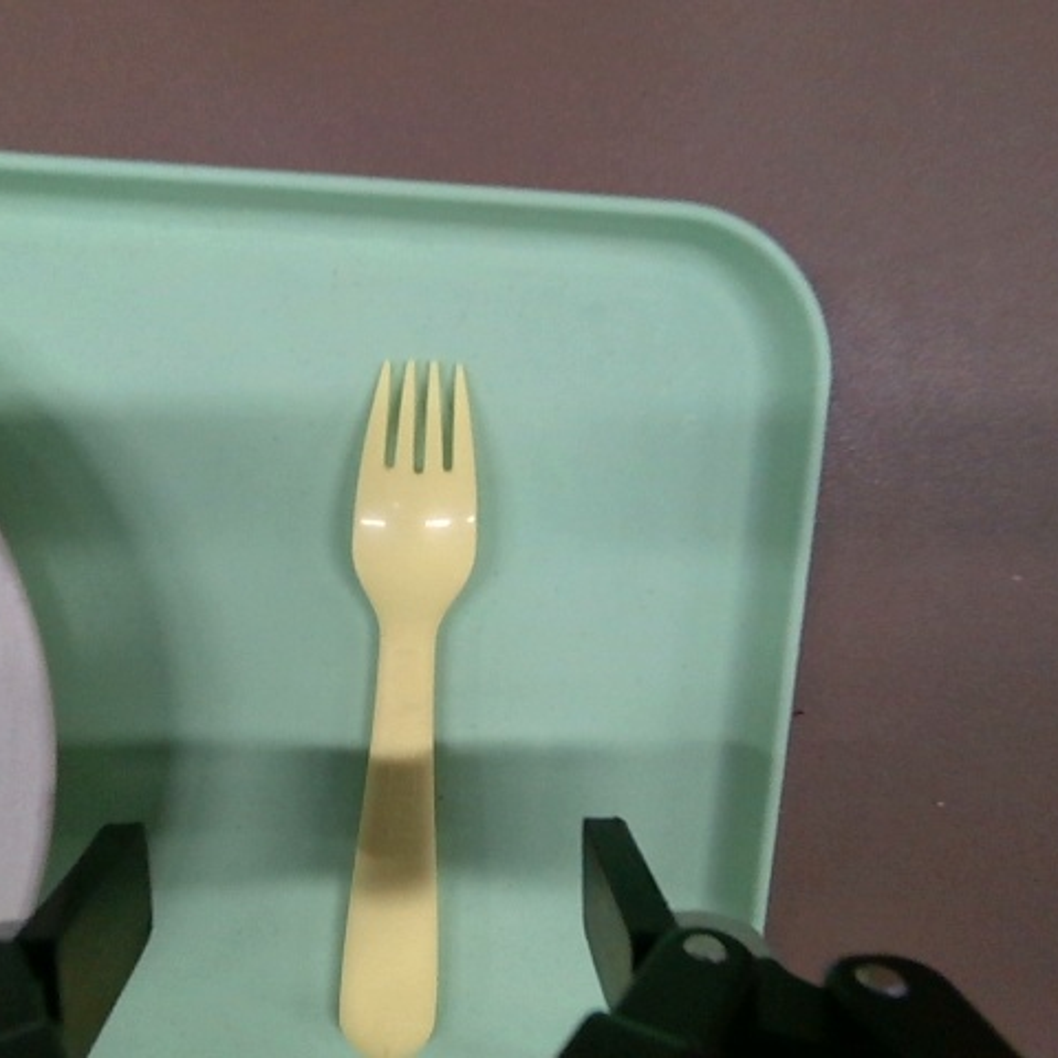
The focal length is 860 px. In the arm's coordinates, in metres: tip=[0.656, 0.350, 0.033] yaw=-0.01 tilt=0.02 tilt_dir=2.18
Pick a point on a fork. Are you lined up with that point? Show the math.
Fork: pixel (413, 508)
Spot straight below the gripper: (371, 801)
Offset right in the image ≈ 0.010 m
Offset up in the image ≈ 0.063 m
Image right, in the arm's axes = (cos(yaw), sin(yaw)) = (cos(-0.01), sin(-0.01)) = (1.000, -0.010)
Image up, in the arm's axes = (-sin(yaw), cos(yaw)) = (0.010, 1.000)
Move = offset right * image right + offset up * image up = 0.010 * (1.000, -0.010) + 0.063 * (0.010, 1.000) = (0.011, 0.063) m
Goal = tip + move = (0.656, 0.350) + (0.011, 0.063) = (0.667, 0.413) m
Distance to move = sqrt(0.011^2 + 0.063^2) = 0.064 m
Lined up (within 0.02 m)? 0.064 >= 0.02, so no
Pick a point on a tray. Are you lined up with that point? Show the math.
Tray: pixel (139, 347)
Spot straight below the gripper: (371, 801)
Offset right in the image ≈ -0.047 m
Offset up in the image ≈ 0.098 m
Image right, in the arm's axes = (cos(yaw), sin(yaw)) = (cos(-0.01), sin(-0.01)) = (1.000, -0.010)
Image up, in the arm's axes = (-sin(yaw), cos(yaw)) = (0.010, 1.000)
Move = offset right * image right + offset up * image up = -0.047 * (1.000, -0.010) + 0.098 * (0.010, 1.000) = (-0.046, 0.098) m
Goal = tip + move = (0.656, 0.350) + (-0.046, 0.098) = (0.610, 0.448) m
Distance to move = sqrt((-0.046)^2 + 0.098^2) = 0.108 m
Lined up (within 0.02 m)? 0.108 >= 0.02, so no
